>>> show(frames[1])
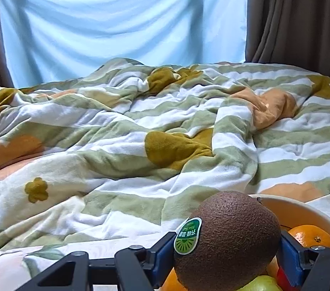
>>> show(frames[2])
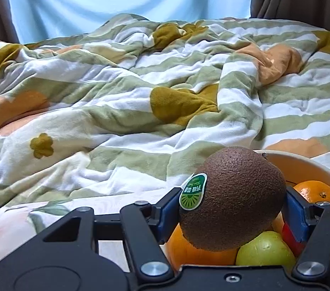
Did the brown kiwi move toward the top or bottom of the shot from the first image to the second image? Top.
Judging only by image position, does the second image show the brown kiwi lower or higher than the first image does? Higher.
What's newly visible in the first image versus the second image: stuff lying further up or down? Up.
